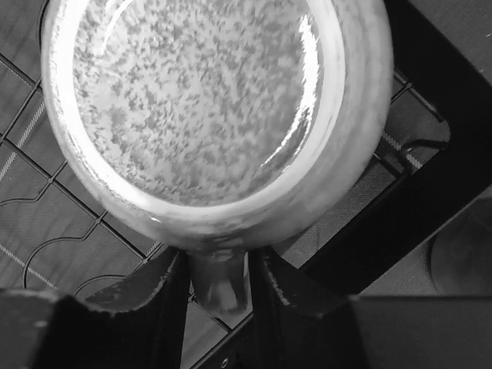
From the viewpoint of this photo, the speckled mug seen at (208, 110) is 8.1 centimetres away.
